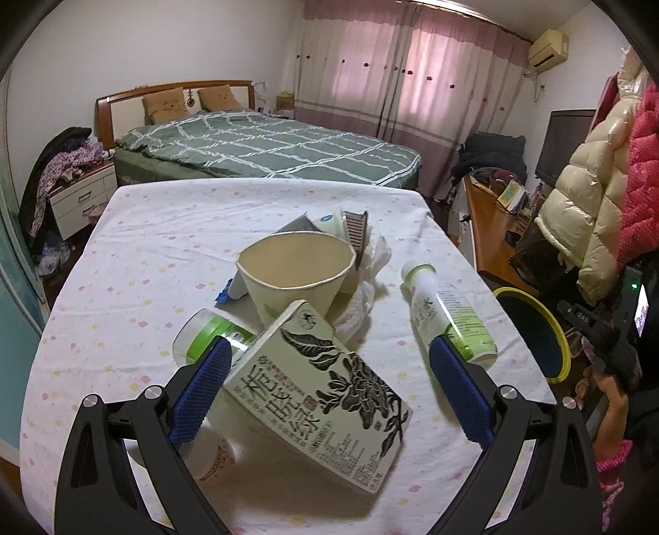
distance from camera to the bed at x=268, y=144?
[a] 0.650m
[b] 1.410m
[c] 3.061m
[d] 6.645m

[b]

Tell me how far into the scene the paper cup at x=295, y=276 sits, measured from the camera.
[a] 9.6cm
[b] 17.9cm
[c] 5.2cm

[b]

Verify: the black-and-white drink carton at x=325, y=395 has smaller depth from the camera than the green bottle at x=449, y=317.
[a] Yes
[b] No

[a]

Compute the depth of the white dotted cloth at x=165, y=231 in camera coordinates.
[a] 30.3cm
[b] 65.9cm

[a]

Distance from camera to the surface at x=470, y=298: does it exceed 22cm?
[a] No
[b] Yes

[b]

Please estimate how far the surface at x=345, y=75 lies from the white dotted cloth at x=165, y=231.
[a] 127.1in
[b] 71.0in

[a]

